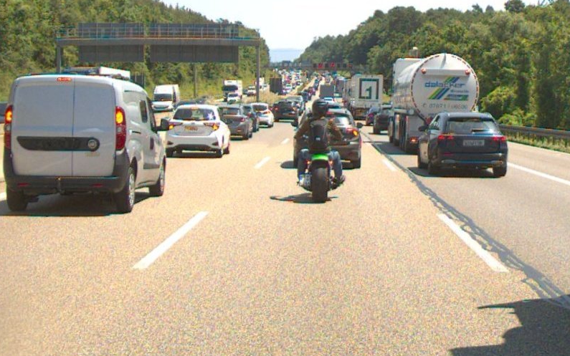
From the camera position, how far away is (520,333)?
7934mm

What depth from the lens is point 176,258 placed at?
1198 centimetres

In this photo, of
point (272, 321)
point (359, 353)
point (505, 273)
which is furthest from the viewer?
point (505, 273)

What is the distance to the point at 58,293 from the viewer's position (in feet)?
31.7

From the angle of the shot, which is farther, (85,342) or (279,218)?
(279,218)

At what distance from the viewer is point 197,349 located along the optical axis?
7.39m

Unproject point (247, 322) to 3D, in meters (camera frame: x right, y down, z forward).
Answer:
(-0.26, 0.98, 8.33)

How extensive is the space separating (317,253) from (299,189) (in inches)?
378

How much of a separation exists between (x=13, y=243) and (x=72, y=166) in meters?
2.89

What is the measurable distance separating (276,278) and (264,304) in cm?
149

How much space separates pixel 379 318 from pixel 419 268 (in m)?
2.74

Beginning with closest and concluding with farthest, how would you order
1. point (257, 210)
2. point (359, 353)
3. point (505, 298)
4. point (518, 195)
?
1. point (359, 353)
2. point (505, 298)
3. point (257, 210)
4. point (518, 195)

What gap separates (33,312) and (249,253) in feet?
12.9

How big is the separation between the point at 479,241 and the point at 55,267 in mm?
5012

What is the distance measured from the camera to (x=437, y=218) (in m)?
16.5

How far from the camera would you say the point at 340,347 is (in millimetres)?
7499

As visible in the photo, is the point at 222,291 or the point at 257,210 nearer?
the point at 222,291

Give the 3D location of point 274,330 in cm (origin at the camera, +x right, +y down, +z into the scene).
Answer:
(-6, 100, 804)

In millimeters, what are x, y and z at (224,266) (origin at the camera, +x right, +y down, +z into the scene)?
(-575, 806, 11205)

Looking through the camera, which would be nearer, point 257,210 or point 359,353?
point 359,353

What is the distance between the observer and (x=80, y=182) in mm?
15853

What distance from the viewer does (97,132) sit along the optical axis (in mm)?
15881

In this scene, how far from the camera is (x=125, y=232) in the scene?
14.3 m
